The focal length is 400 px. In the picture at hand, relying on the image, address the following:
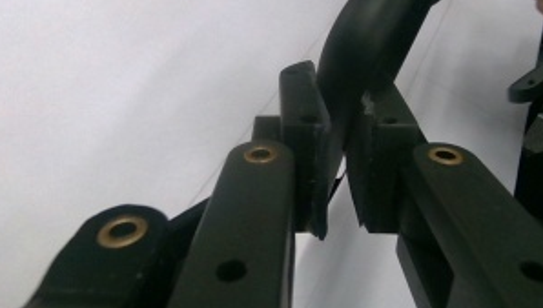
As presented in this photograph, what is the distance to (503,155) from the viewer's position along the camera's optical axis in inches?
12.48

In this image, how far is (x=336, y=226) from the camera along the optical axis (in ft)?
0.861

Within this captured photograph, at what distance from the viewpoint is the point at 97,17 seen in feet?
1.049

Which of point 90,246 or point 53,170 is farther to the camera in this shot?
point 53,170

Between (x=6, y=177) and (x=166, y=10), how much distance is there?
0.577ft

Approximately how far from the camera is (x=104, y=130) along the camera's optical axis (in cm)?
27.2

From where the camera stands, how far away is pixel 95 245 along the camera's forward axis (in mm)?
65

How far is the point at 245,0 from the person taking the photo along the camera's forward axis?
35.9cm

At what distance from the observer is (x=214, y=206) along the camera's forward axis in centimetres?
7.0

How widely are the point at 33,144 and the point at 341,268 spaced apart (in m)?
0.208

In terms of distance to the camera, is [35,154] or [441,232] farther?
[35,154]

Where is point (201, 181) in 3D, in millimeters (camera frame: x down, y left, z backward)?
(17, 45, -265)

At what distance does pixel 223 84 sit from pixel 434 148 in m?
0.242

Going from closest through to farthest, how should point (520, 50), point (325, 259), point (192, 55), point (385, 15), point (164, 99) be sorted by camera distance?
point (385, 15) < point (325, 259) < point (164, 99) < point (192, 55) < point (520, 50)

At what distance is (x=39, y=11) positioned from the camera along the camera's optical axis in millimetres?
314

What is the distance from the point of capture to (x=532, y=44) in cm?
40.2

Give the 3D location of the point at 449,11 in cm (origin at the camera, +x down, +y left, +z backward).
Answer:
(-15.4, -19.2, -40.4)

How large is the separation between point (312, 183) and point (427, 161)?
26mm

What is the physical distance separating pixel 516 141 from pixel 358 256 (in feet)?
0.624

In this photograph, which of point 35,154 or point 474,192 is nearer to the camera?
point 474,192

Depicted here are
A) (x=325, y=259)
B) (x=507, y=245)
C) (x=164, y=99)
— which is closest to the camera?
(x=507, y=245)

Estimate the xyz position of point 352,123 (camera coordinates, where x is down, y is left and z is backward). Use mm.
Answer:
(-8, -21, -101)

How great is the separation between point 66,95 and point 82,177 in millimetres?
66
